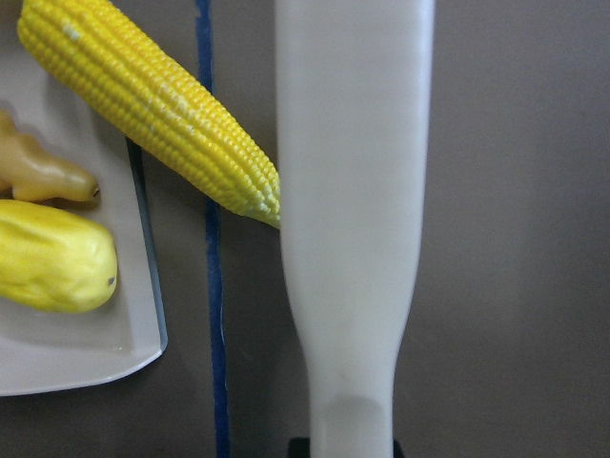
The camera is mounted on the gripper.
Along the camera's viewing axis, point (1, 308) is 301mm out.
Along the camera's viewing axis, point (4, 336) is 305mm out.
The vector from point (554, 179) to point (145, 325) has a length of 281mm.
